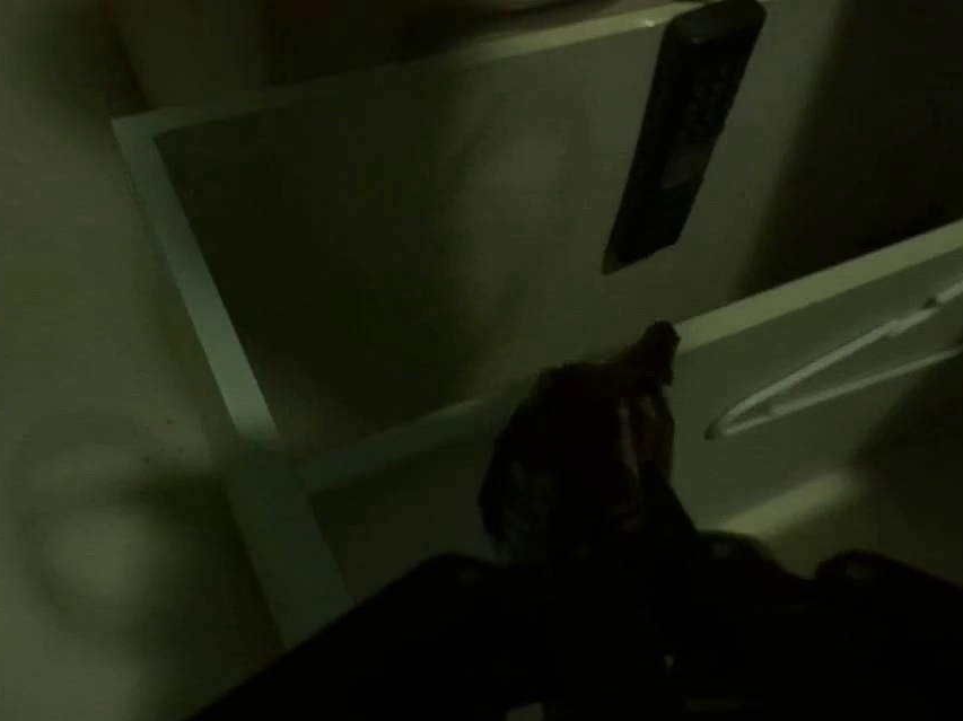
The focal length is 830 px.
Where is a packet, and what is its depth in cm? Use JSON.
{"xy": [558, 463], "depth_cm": 15.2}
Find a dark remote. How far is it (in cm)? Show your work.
Location: (688, 135)
Edge pixels: (641, 122), (714, 149)
Apparent span = √((714 - 641)² + (149 - 122)²) = 78 px
Real span ≈ 4.9 cm
Depth = focal length · real span / apparent span = 830 · 4.9 / 78 = 52.1 cm
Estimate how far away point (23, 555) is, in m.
0.684
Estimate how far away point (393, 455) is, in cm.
28.9
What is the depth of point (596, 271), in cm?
63.0
